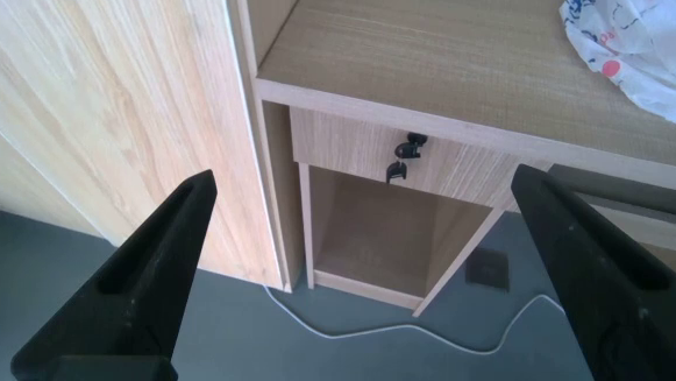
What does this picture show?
It shows your black gripper fingers in front of a light wooden desk with a drawer and an open compartment below it, with a pale cable lying on the grey floor.

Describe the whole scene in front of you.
Your two black gripper fingers reach in from the lower left and lower right, in front of light wooden furniture standing on a grey floor. There is a desk-like surface with a drawer and an open compartment beneath it, a wood-grain panel on the left, and a crumpled white plastic item with coloured prints at the top right. A small black fitting is on the drawer front, and a pale cable runs across the floor.

The bag seen at (641,39) — depth? I need it in cm. Round it. Reply in plain English.
As far as I can tell, the bag seen at (641,39) is 36 cm from the camera.

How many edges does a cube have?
A cube has twelve edges.

